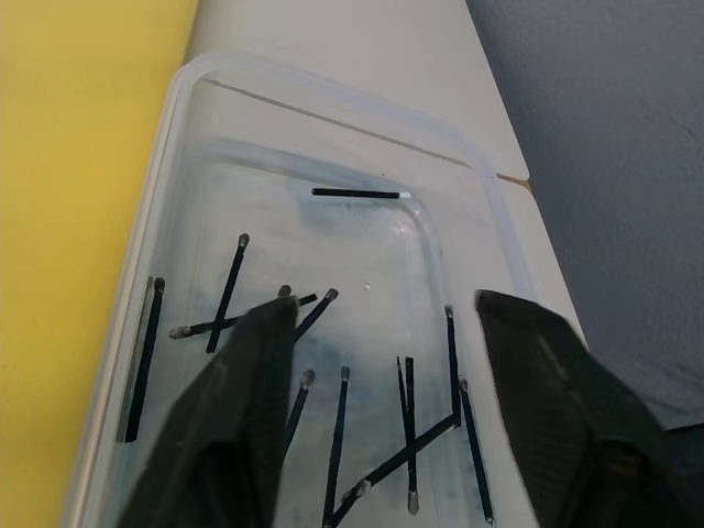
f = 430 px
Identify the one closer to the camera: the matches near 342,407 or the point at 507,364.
point at 507,364
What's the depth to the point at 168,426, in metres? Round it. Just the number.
0.07
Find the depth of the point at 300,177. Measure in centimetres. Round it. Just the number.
23
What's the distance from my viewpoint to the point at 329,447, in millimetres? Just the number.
164
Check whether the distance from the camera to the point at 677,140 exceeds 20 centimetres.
Yep
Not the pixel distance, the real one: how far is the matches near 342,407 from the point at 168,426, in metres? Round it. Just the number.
0.12
